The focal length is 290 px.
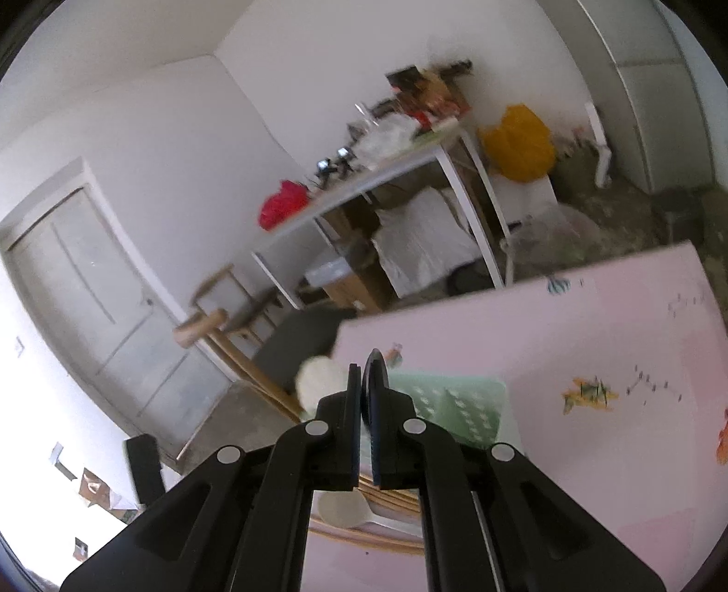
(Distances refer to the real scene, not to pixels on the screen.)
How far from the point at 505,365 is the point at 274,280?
1.388 m

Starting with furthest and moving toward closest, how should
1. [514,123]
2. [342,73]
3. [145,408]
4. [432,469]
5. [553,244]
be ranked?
[342,73]
[145,408]
[514,123]
[553,244]
[432,469]

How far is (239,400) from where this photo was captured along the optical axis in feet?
5.571

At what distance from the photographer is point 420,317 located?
0.536 m

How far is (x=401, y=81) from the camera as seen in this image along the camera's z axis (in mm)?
1319

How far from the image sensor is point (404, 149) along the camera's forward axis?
0.843 metres

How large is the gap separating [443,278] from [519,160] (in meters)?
0.794

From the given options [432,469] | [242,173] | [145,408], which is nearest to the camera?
[432,469]

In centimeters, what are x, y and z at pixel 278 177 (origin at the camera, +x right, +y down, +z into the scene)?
(-76.0, -106.1, 230.2)

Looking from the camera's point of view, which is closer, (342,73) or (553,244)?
(553,244)

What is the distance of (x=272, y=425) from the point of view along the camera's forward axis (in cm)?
130.5

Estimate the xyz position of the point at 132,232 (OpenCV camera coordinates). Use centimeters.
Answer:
(-147.5, -42.0, 134.1)

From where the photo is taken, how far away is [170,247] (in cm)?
154.6

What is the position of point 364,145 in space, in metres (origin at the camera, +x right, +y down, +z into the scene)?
(0.002, -0.541, 0.922)

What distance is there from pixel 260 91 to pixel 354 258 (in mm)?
2002

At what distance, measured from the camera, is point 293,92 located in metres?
1.917

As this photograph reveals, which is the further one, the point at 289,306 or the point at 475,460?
the point at 289,306

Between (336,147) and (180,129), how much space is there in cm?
132.7

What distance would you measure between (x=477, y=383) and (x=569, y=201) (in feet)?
5.701

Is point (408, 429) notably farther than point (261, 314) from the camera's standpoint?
No

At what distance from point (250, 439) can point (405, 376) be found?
1.419 m

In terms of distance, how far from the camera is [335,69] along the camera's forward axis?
5.453ft

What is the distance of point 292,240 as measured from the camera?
7.083 feet
